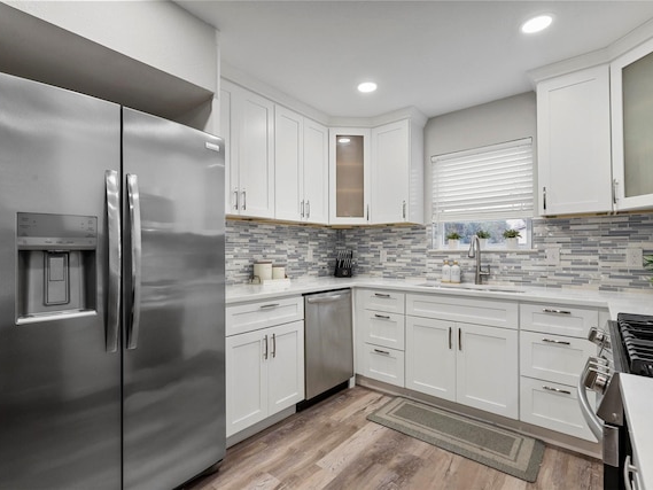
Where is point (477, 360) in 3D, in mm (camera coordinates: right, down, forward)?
(1032, 793, 2397)

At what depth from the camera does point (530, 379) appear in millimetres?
2193

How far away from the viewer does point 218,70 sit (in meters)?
1.90

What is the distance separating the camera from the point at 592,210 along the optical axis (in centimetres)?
226

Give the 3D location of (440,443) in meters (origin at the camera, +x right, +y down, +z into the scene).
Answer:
(0.69, 1.21, 2.12)

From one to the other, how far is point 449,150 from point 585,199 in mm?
1201

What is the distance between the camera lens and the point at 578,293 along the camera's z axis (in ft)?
7.72

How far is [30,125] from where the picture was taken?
112 centimetres

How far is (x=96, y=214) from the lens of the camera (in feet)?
4.16

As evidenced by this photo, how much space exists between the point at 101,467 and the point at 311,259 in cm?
242

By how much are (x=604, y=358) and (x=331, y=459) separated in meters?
1.47

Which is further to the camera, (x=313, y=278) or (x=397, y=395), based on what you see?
(x=313, y=278)

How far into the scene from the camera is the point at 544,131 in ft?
8.05

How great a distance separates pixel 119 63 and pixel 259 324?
61.2 inches

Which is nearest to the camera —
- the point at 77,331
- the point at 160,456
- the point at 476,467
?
the point at 77,331

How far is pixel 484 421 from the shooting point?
2.40 m

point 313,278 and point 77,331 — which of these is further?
point 313,278

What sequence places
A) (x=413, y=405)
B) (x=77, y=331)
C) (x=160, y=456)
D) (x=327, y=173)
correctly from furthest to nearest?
(x=327, y=173) > (x=413, y=405) > (x=160, y=456) > (x=77, y=331)

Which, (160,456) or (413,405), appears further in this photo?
(413,405)

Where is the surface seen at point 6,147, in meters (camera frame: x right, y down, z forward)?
(-1.03, -0.31, 1.07)

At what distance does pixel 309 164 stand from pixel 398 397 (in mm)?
2082

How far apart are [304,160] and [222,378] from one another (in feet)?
6.33

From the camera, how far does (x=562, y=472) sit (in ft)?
6.20
